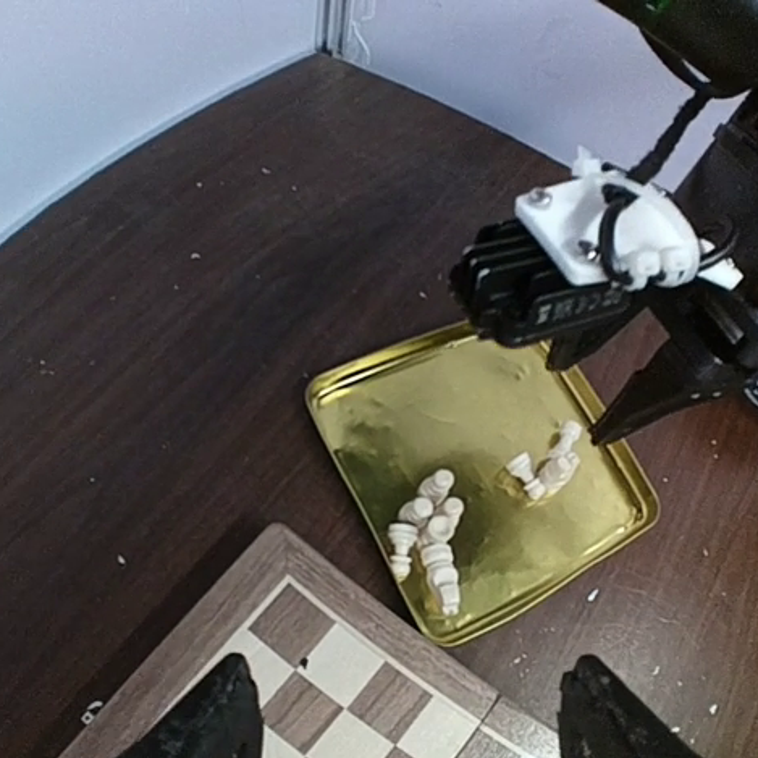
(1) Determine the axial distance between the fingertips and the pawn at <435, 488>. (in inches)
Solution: about 7.4 in
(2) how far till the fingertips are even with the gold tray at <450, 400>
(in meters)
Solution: about 0.253 m
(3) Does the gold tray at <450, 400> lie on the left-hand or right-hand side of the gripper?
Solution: right
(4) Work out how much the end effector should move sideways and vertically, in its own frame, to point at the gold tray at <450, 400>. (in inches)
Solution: right 1.0 in, down 2.1 in
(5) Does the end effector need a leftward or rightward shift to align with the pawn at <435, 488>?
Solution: right
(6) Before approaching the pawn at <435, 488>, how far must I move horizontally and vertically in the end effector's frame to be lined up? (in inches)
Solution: right 0.5 in, down 3.1 in
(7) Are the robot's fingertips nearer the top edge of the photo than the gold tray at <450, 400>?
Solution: no
